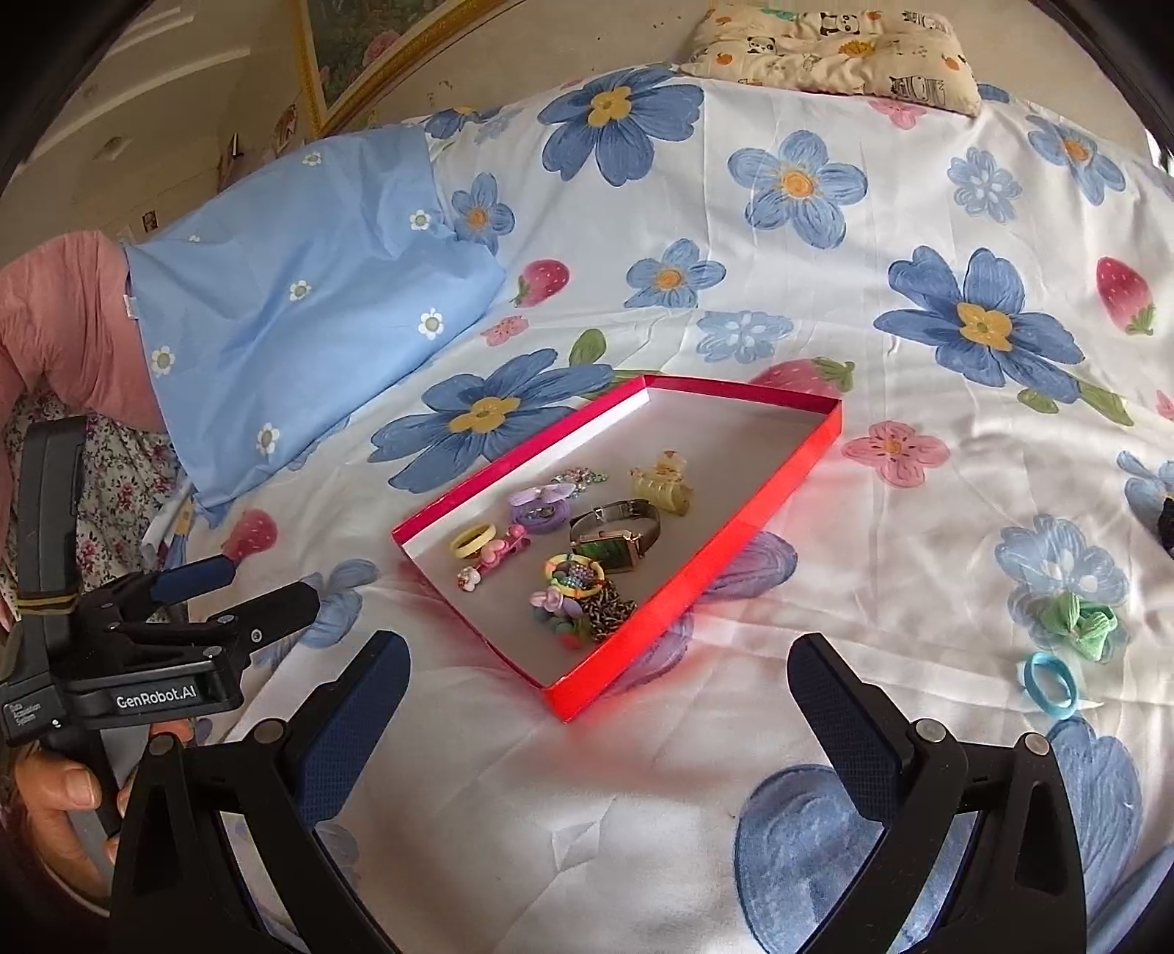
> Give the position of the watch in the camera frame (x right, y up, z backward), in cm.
(1.2, -2.7, -25.2)
